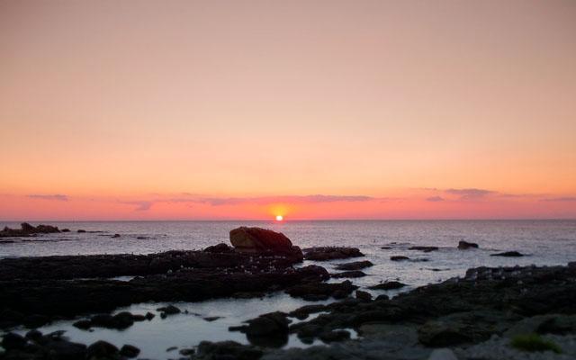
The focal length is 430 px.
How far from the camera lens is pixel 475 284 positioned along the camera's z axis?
34.4 meters

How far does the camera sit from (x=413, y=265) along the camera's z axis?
59188mm

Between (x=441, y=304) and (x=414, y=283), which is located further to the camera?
(x=414, y=283)

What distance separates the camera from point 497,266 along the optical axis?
176 feet

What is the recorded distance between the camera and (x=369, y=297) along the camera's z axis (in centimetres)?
3112

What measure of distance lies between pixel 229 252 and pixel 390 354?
49.4m

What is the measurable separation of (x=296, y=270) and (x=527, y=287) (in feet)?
73.8

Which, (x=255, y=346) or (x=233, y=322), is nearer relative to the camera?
(x=255, y=346)

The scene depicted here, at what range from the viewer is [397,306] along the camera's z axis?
2578cm

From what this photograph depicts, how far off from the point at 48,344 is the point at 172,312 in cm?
965

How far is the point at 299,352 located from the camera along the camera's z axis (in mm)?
17297

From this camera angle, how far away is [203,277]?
1604 inches

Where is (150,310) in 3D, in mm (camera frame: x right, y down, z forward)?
(-9608, 9167, 30188)

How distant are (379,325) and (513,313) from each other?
326 inches

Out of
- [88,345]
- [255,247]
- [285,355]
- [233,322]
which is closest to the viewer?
[285,355]

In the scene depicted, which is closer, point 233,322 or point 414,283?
point 233,322

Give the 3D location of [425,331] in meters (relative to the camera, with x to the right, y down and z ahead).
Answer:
(6.30, 6.96, 19.78)

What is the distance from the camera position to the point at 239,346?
62.6 ft

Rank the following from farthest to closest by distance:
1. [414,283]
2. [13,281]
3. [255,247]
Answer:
[255,247] → [414,283] → [13,281]

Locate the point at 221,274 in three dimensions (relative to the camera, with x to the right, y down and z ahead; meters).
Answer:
(-6.64, 9.45, 43.31)

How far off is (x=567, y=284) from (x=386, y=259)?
3672 centimetres

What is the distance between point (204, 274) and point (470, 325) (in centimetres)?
2761

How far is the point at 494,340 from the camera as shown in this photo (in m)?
18.8
